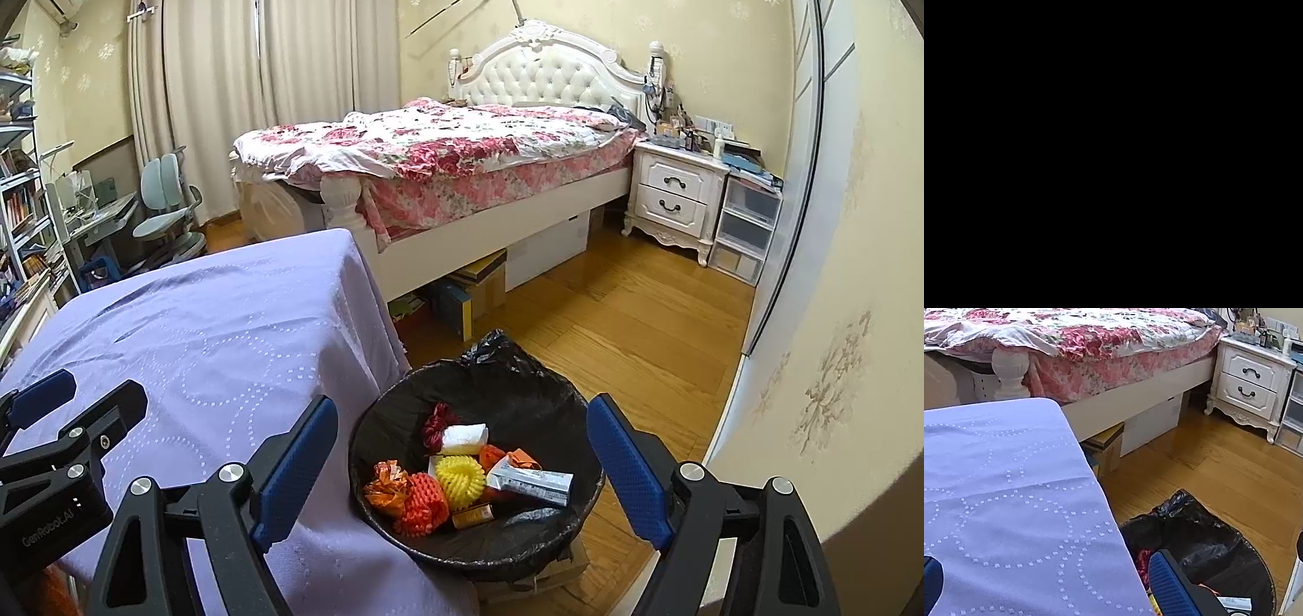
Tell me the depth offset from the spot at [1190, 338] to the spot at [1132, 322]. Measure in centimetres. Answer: -23.1 centimetres
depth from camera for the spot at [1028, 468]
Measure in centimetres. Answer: 33.4 centimetres
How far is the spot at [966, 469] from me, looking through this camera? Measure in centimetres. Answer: 32.0 centimetres
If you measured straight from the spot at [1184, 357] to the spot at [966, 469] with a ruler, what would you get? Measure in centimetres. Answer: 143.7 centimetres
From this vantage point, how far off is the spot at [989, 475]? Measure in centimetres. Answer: 31.6 centimetres
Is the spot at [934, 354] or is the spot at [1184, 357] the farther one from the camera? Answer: The spot at [1184, 357]
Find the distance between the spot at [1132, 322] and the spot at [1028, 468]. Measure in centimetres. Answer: 110.2 centimetres
